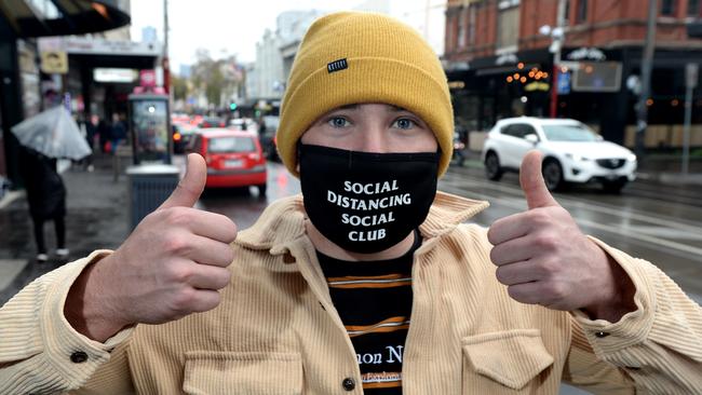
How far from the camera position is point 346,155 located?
1753 mm

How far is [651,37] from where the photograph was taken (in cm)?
1702

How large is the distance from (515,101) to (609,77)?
19.9 ft

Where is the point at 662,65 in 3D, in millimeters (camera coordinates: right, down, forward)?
(12492, -5304, 23500)

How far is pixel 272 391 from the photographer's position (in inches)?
58.5

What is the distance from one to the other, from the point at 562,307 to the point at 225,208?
10287 millimetres

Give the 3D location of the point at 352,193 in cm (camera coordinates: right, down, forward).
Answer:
(0, -1, 180)

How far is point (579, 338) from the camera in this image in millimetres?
1688

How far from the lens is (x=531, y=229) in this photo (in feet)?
4.44

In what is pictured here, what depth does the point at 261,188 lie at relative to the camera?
13.3 metres

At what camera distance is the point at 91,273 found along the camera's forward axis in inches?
52.4

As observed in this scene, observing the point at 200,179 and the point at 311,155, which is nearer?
the point at 200,179

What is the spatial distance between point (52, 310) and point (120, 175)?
16.5 meters

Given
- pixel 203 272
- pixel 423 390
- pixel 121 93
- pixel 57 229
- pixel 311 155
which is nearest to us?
pixel 203 272

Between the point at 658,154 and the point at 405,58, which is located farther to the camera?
the point at 658,154

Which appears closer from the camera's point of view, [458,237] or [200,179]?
[200,179]

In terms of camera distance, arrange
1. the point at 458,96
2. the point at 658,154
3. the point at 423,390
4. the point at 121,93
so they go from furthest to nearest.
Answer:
1. the point at 121,93
2. the point at 458,96
3. the point at 658,154
4. the point at 423,390

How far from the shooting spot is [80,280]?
133cm

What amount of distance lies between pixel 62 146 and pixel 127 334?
6266 millimetres

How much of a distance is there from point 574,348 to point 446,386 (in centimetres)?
42

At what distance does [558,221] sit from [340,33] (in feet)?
2.86

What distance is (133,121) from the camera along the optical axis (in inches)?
595

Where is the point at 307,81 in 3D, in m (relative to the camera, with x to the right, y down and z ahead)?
(-0.13, -0.35, 1.77)
